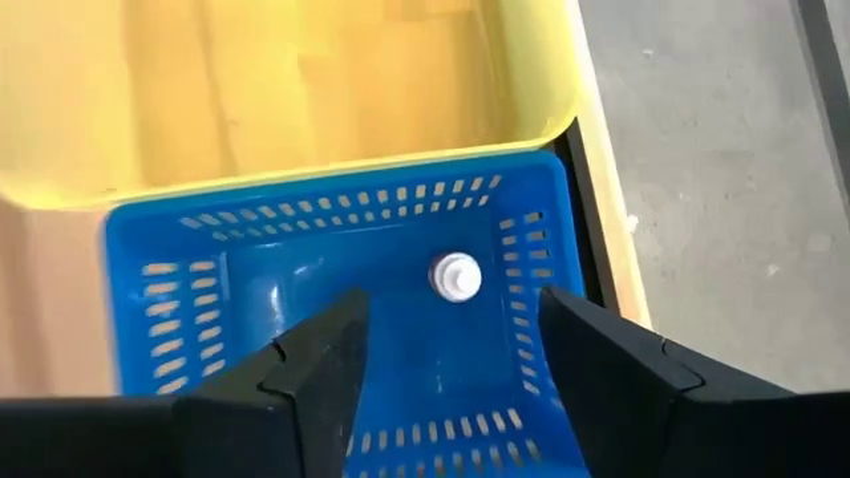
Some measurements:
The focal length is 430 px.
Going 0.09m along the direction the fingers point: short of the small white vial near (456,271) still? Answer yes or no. No.
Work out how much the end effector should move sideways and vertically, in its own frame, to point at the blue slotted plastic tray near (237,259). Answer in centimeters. Left 9.3cm, then down 2.2cm.
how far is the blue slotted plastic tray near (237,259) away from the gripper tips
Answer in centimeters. 12.5cm.
